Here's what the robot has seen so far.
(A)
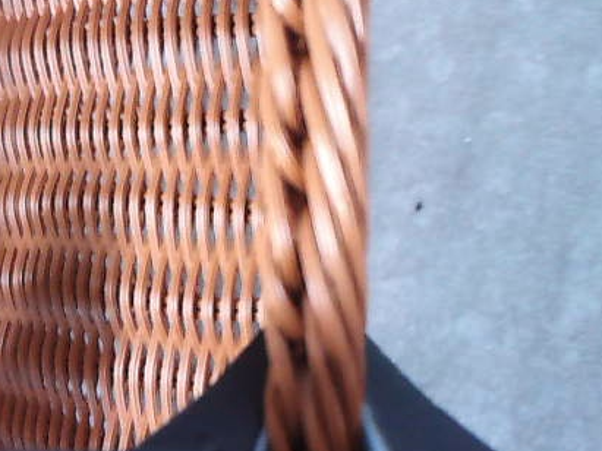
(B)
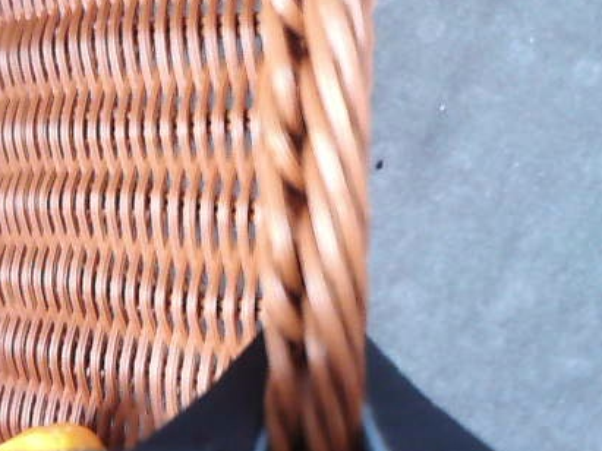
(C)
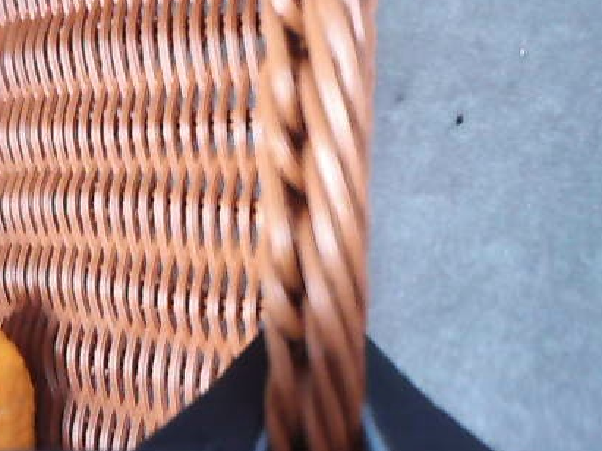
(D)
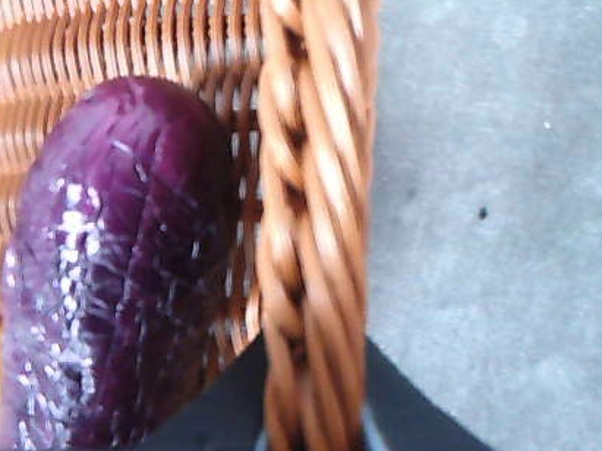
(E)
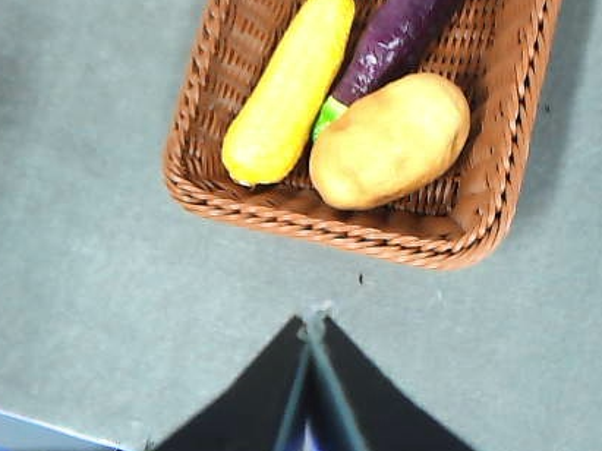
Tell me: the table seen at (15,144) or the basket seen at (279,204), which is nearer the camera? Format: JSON {"estimate": "basket"}
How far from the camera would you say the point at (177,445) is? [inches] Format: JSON {"estimate_in": 3.2}
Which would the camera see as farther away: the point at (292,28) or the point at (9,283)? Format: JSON {"estimate": "point at (9,283)"}
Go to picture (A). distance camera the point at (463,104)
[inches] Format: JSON {"estimate_in": 10.5}
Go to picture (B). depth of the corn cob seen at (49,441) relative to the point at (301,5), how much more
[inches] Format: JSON {"estimate_in": 4.1}
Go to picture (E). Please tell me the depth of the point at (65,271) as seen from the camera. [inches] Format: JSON {"estimate_in": 17.5}
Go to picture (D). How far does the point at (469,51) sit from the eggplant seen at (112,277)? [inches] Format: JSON {"estimate_in": 5.5}
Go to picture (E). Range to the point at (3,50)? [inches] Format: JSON {"estimate_in": 19.4}
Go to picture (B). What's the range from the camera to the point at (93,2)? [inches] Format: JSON {"estimate_in": 8.4}
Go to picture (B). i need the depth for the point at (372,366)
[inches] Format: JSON {"estimate_in": 4.1}
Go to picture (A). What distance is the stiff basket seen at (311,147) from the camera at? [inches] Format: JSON {"estimate_in": 3.5}
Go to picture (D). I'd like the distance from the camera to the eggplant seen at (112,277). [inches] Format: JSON {"estimate_in": 5.5}
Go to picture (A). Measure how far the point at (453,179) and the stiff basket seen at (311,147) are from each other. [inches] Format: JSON {"estimate_in": 7.2}
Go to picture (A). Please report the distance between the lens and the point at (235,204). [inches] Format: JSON {"estimate_in": 7.3}
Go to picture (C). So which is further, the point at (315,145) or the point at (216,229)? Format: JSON {"estimate": "point at (216,229)"}
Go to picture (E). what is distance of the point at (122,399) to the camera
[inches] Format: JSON {"estimate_in": 16.5}
